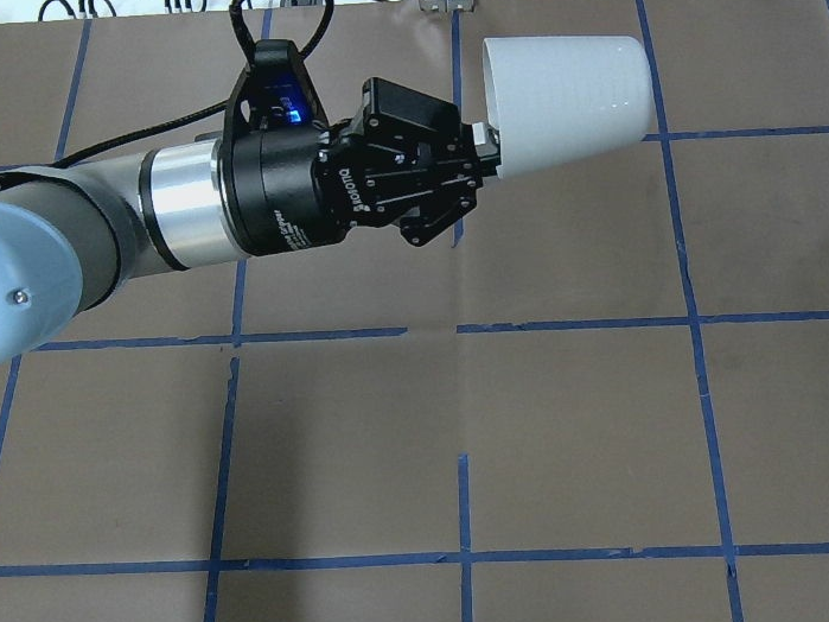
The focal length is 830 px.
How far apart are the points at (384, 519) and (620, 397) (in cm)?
26.6
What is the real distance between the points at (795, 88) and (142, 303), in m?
0.798
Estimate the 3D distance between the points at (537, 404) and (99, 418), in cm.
45.6
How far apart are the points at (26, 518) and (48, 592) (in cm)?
8.1
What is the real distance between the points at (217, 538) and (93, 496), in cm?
13.9
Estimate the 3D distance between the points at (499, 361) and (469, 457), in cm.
10.8
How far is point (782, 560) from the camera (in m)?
0.768
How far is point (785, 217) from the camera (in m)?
0.914
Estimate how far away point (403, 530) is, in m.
0.799
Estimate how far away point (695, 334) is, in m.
0.865
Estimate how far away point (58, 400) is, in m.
0.873
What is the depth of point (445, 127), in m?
0.462
